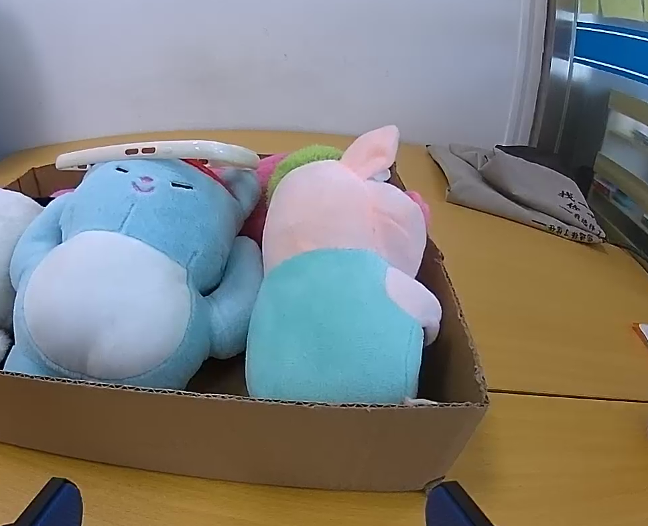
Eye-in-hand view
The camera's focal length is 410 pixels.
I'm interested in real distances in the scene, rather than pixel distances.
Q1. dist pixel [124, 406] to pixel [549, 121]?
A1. Straight line: 109.1 cm.

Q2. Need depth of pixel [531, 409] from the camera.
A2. 27.8 cm from the camera.

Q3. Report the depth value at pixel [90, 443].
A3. 18.1 cm from the camera.

